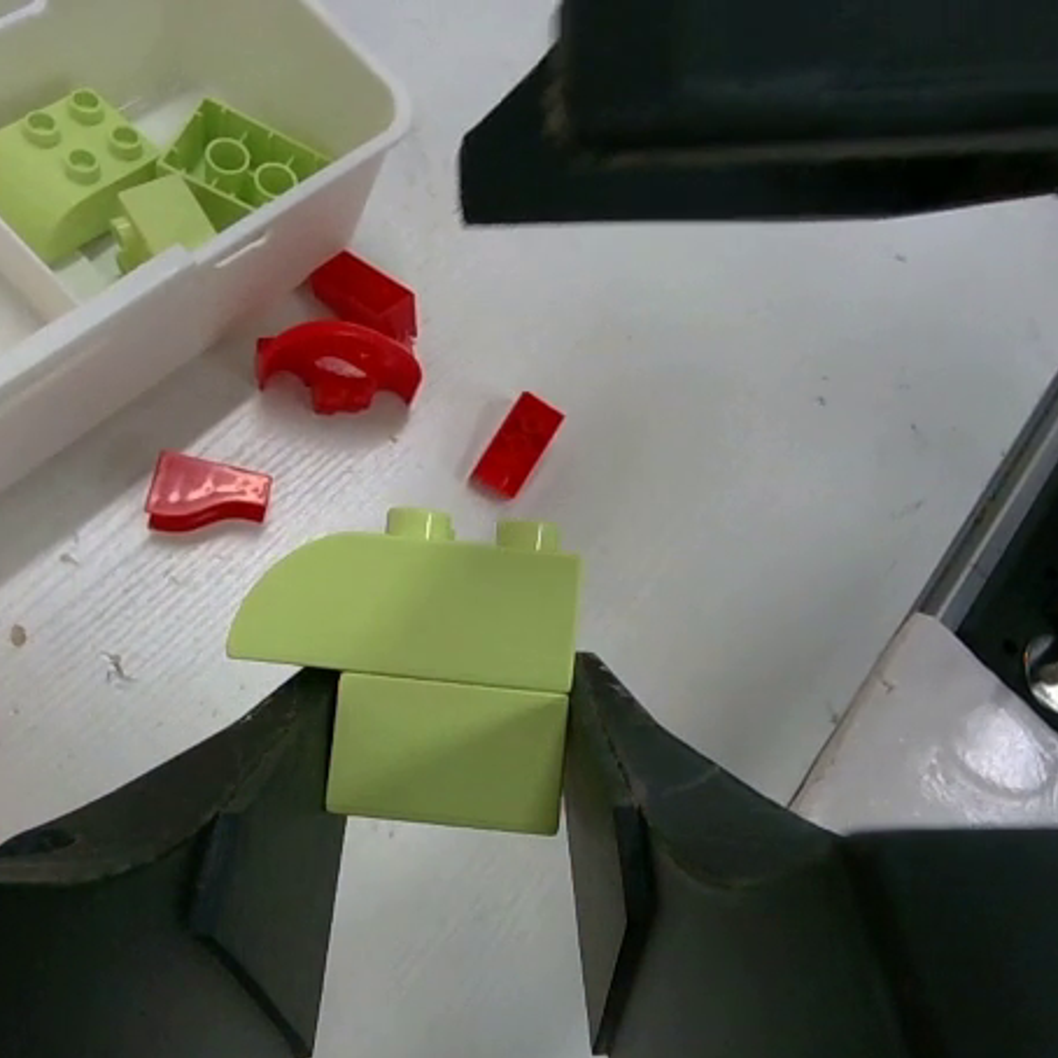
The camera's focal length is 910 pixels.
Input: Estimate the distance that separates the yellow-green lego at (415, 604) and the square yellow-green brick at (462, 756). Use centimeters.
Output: Roughly 2.2 centimeters.
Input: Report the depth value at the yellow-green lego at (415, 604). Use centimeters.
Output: Roughly 12.8 centimeters.
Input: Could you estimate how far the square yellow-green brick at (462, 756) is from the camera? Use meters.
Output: Roughly 0.126 meters.
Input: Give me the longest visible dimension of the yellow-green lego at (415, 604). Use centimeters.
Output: Roughly 4.5 centimeters.
